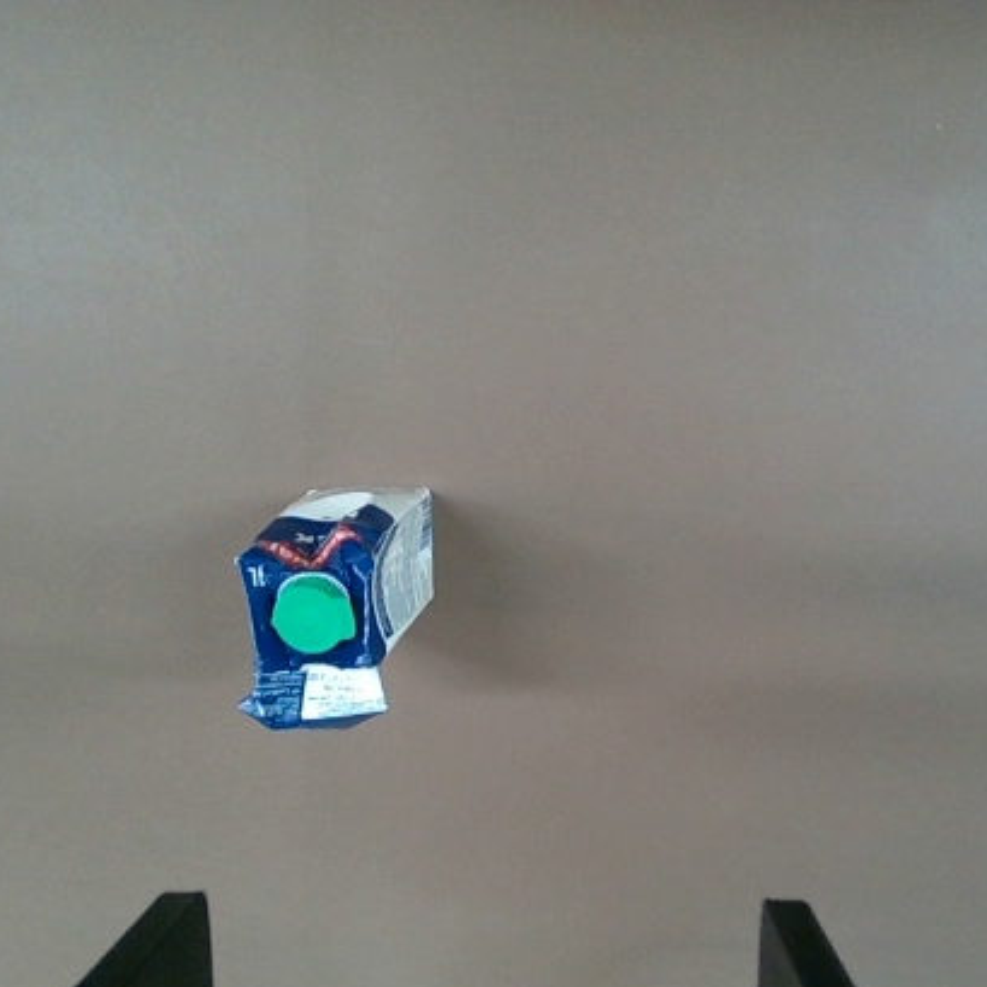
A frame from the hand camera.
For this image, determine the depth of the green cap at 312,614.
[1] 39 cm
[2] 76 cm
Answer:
[1] 39 cm
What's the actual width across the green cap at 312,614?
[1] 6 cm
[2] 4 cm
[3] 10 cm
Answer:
[2] 4 cm
